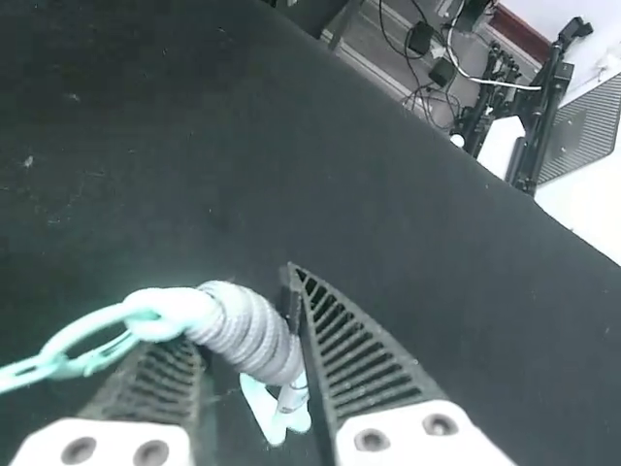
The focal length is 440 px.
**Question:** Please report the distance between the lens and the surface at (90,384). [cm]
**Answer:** 22.5 cm

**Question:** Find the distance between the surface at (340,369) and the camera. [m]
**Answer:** 0.092 m

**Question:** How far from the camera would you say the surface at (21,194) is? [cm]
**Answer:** 23.6 cm

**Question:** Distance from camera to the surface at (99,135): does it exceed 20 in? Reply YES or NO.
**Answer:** NO

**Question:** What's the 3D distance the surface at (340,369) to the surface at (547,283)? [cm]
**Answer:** 29.0 cm

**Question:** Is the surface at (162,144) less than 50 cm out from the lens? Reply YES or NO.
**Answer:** YES

